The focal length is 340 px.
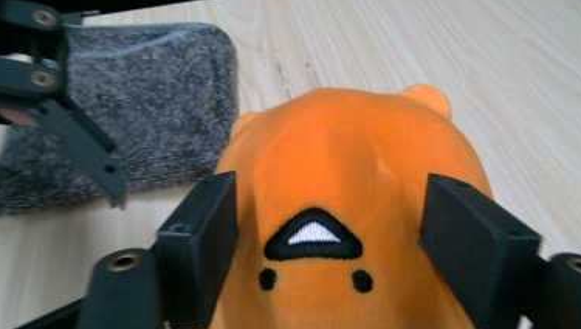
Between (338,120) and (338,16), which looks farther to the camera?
(338,16)

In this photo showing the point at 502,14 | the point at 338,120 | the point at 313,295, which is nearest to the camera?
the point at 313,295

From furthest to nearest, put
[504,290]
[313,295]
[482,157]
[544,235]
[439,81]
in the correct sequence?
[439,81] → [482,157] → [544,235] → [313,295] → [504,290]

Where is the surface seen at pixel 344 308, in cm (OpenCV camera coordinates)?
(1.5, 3.8, 8.9)

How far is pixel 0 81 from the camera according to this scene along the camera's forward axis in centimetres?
10.4

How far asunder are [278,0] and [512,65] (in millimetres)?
221

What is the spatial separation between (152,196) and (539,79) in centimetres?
31.2

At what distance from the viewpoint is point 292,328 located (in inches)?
3.43

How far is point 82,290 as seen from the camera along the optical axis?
18.8 cm

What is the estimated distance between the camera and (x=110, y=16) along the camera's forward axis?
0.323m

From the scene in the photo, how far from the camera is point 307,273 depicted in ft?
0.305

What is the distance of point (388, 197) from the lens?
0.090 metres

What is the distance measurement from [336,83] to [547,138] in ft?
0.525

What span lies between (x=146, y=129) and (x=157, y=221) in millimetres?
61

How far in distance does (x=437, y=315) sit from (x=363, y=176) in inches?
1.78

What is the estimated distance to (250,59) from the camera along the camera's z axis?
28.9cm

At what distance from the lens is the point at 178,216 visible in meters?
0.071

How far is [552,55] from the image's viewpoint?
28.8cm

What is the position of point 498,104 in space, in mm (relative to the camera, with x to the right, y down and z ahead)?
(161, -46, 258)

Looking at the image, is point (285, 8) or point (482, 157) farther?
point (285, 8)

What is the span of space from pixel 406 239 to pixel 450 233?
13mm

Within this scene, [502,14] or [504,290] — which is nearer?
[504,290]

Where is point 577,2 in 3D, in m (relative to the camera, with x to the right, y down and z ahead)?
(0.285, -0.161, 0.330)
